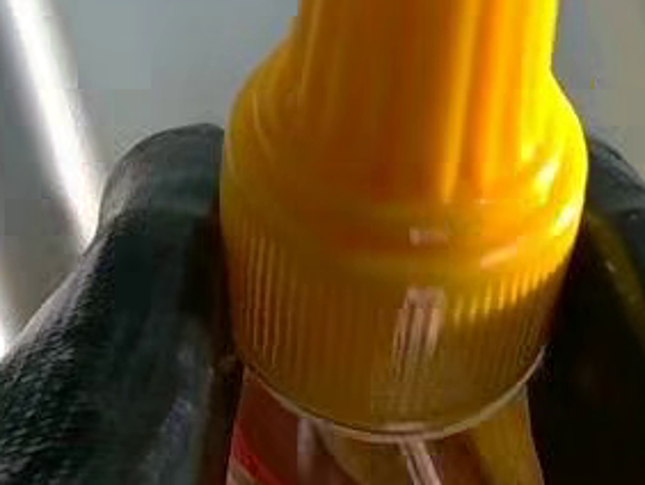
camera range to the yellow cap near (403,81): 6 centimetres
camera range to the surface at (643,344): 6 centimetres
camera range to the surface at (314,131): 6 centimetres
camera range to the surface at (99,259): 7 centimetres
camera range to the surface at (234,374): 8 centimetres
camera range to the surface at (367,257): 6 centimetres
